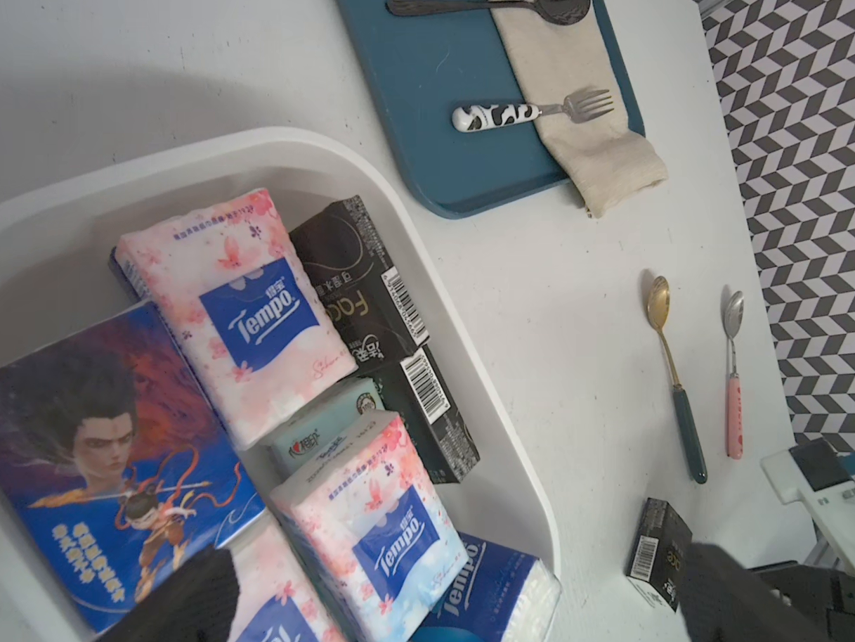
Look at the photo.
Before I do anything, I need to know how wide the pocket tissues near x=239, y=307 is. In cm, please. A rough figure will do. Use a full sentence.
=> The real-world width of the pocket tissues near x=239, y=307 is close to 5 centimeters.
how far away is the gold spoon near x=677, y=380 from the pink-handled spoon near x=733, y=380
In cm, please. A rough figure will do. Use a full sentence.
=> The estimated distance from the gold spoon near x=677, y=380 to the pink-handled spoon near x=733, y=380 is 13 centimeters.
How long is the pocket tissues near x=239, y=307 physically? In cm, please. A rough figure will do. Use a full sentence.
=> The maximum extent of the pocket tissues near x=239, y=307 is roughly 7 centimeters.
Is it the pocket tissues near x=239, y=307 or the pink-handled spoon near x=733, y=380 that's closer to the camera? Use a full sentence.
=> The pocket tissues near x=239, y=307 and the pink-handled spoon near x=733, y=380 differ in depth, and the closer of them is the pocket tissues.
